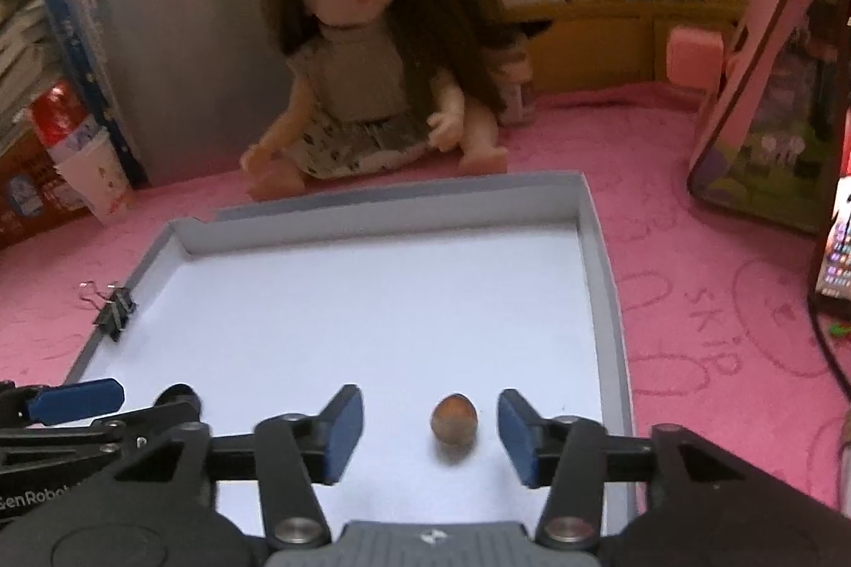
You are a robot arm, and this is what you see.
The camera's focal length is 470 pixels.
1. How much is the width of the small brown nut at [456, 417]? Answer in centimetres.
1.9 cm
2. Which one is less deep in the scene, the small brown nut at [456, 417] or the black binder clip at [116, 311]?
Looks like the small brown nut.
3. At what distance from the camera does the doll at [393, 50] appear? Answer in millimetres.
Looks like 313 mm.
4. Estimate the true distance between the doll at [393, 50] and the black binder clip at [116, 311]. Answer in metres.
My estimate is 0.272 m.
